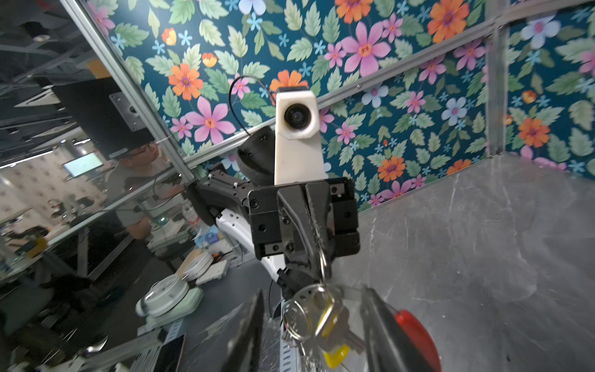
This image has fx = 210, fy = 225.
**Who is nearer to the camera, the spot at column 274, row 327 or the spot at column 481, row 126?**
The spot at column 274, row 327

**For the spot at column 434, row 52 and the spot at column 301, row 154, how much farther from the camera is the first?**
0.438 m

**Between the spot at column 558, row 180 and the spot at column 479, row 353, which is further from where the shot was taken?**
The spot at column 558, row 180

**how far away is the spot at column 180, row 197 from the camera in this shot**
0.770 m

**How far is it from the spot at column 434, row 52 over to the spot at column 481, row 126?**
0.327 m

